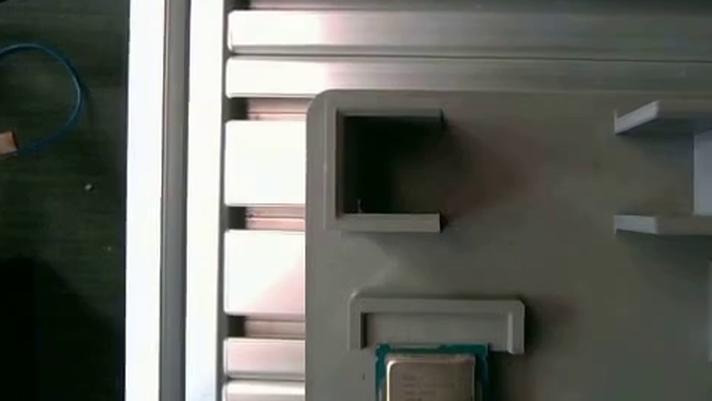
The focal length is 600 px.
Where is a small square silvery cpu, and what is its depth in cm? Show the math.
Position in the image: (430, 385)
Edge pixels: (379, 399), (483, 399)
Size in pixels = 483 − 379 = 104 px
Real size ≈ 3.5 cm
Depth = focal length × real size ÷ size in pixels = 600 × 3.5 ÷ 104 = 20.2 cm
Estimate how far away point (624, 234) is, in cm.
20.6
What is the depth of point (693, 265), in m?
0.205
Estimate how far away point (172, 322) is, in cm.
22.1
